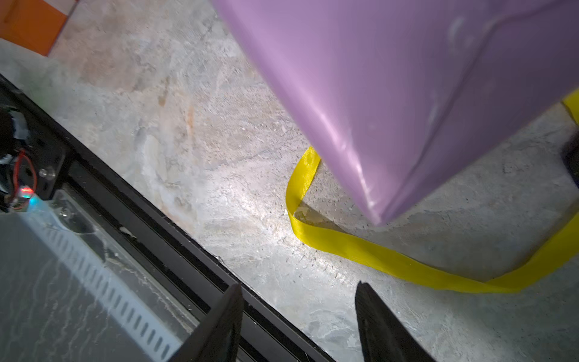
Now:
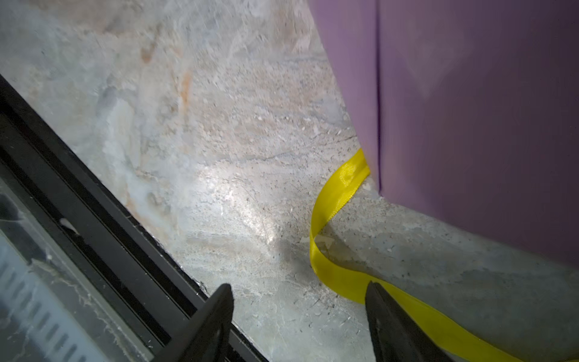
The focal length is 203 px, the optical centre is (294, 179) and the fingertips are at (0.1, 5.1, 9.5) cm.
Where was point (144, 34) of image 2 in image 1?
[158, 86]
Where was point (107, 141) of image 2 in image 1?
[143, 166]
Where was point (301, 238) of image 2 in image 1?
[284, 211]
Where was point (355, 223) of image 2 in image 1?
[321, 193]
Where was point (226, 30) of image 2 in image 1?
[212, 71]
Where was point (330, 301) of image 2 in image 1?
[312, 255]
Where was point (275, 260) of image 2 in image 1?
[268, 231]
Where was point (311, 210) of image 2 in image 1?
[286, 192]
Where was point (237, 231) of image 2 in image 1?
[239, 214]
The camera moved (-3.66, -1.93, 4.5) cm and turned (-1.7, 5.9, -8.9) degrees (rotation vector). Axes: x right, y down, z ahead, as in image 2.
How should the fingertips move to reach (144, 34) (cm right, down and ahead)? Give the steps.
In image 1: (158, 86)
Lens distortion: small
Corrected for the turn = (158, 86) rotated by (1.7, -5.9, 8.9) degrees = (141, 47)
Shift in y = 47 - 34 = 13 px
Pixels from centre = 47 - 179 = -132 px
Depth = (focal length × move down - pixels from centre × move ahead) / shift = (203 × (-1.93) - (-132) × 4.5) / 13 = (-391.79 - (-594)) / 13 = 202.21 / 13 = 15.6 cm
Right of the camera ≈ -11.6 cm
Down from the camera ≈ -10.4 cm
From the fingertips = (right, down, depth) - fingertips = (-11.6, -10.4, 15.6) - (0.1, 5.1, 9.5) = (-11.7, -15.5, 6.1) cm
Between the fingers? no
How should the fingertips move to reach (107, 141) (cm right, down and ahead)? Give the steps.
In image 1: (143, 166)
Lens distortion: small, but non-square pixels can throw off triangulation
Depth ≈ 16.1 cm
Right of the camera ≈ -14.9 cm
Down from the camera ≈ -2.8 cm
From the fingertips = (right, down, depth) - fingertips = (-14.9, -2.8, 16.1) - (0.1, 5.1, 9.5) = (-15.0, -7.9, 6.6) cm
Between the fingers? no
